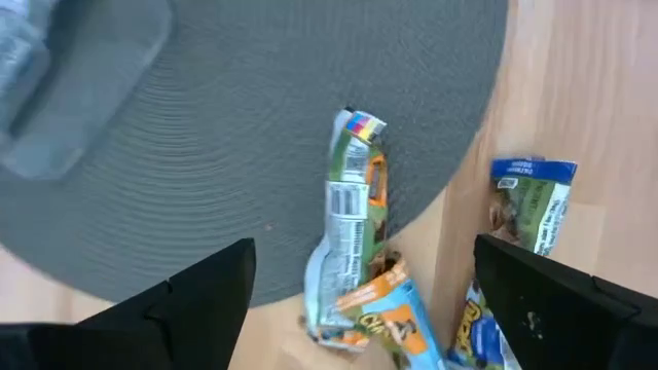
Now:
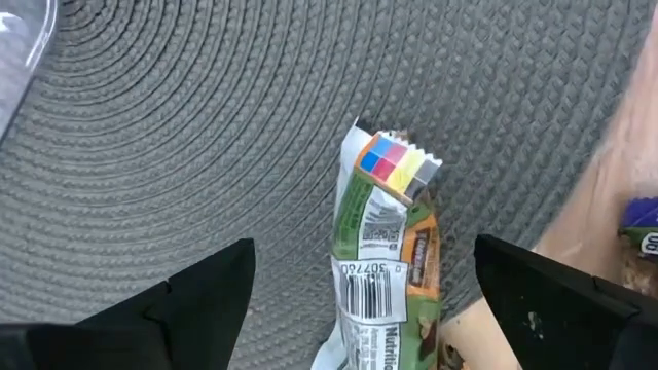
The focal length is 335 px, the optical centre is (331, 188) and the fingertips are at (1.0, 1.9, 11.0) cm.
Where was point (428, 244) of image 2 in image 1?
[380, 171]
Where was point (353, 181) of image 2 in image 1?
[341, 136]
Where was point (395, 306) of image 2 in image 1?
[361, 209]
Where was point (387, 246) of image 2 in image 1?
[357, 174]
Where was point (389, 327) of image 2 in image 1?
[357, 221]
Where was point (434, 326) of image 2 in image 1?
[383, 224]
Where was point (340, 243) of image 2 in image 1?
[332, 171]
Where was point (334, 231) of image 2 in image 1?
[327, 166]
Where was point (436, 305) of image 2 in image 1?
[384, 211]
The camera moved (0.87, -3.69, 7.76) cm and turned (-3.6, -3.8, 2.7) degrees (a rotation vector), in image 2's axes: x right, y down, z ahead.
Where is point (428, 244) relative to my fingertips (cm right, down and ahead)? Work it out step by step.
In image 1: (380, 171)
Lens distortion: small
With the camera's turn undone = (380, 171) rotated by (3.6, 3.8, -2.7) degrees = (402, 147)
Disparity in y = 147 - 244 = -97 px
Pixels from centre = 147 - 188 = -41 px
Depth = (focal length × move down - pixels from centre × move ahead) / disparity = (335 × (-3.69) - (-41) × 7.76) / (-97) = (-1236.15 - (-318.16)) / (-97) = -917.99 / (-97) = 9.5 cm
Right of the camera = (x - centre x) × depth / focal length = (428 - 331) × 9.5 / 335 = 2.8 cm
Down from the camera = (y - centre y) × depth / focal length = (244 - 188) × 9.5 / 335 = 1.6 cm
Offset = (right, down, depth) - fingertips = (2.8, 1.6, 9.5) - (1.0, 1.9, 11.0) = (1.8, -0.3, -1.5) cm
Is that point where the fingertips would close? yes
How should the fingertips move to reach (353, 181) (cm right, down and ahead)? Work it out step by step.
In image 1: (341, 136)
Lens distortion: small
With the camera's turn undone = (341, 136) rotated by (3.6, 3.8, -2.7) degrees = (361, 113)
Disparity in y = 113 - 181 = -68 px
Pixels from centre = 113 - 188 = -75 px
Depth = (focal length × move down - pixels from centre × move ahead) / disparity = (335 × (-3.69) - (-75) × 7.76) / (-68) = (-1236.15 - (-582)) / (-68) = -654.15 / (-68) = 9.6 cm
Right of the camera = (x - centre x) × depth / focal length = (353 - 331) × 9.6 / 335 = 0.6 cm
Down from the camera = (y - centre y) × depth / focal length = (181 - 188) × 9.6 / 335 = -0.2 cm
Offset = (right, down, depth) - fingertips = (0.6, -0.2, 9.6) - (1.0, 1.9, 11.0) = (-0.4, -2.1, -1.4) cm
Is that point where the fingertips would close? no
